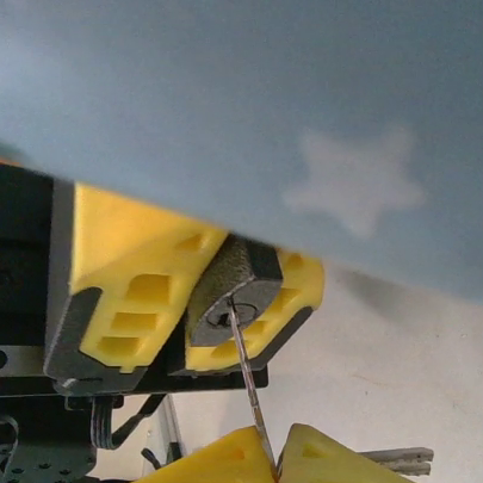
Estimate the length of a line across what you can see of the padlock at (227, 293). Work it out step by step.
True span ≈ 1.5 cm
Opposite edges: (201, 276), (260, 314)
Span in the image = √((260 − 201)² + (314 − 276)²) = 70 px
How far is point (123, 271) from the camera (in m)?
0.09
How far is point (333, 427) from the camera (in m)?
0.21
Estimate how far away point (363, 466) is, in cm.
7.4
